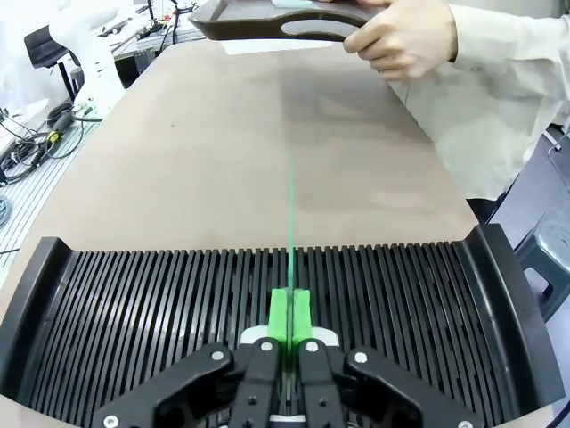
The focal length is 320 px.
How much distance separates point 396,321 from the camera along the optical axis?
23.5cm

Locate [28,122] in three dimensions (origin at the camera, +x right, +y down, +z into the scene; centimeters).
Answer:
(-99.3, -38.7, 89.3)

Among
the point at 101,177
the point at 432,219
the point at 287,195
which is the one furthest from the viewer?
the point at 101,177

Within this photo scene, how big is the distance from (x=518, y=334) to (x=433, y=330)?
0.074 metres

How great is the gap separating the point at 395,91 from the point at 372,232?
14.60 inches

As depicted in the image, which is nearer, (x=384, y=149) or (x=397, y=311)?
(x=397, y=311)

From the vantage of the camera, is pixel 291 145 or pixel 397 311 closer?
pixel 397 311

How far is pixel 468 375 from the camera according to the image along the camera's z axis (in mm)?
194

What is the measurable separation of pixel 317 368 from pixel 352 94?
55.1 centimetres

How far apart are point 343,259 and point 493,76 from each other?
0.995 ft

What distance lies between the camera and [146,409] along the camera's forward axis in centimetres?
6.9

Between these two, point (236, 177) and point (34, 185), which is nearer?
point (236, 177)

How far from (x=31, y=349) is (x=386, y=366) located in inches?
11.99

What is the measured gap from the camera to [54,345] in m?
0.221

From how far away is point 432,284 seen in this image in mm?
255

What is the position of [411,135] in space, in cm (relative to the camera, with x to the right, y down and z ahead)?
(19.5, -13.6, 45.1)

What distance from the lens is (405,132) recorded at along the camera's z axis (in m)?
0.457

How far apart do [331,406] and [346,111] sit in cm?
50.1

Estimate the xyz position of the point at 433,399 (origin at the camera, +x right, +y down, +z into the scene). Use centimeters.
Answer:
(4.2, 5.0, 7.3)

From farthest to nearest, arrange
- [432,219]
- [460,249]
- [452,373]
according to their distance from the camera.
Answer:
[432,219] > [460,249] > [452,373]

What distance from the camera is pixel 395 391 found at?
8.0cm

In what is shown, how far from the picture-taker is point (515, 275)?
0.225 meters

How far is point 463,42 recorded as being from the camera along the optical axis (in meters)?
0.259
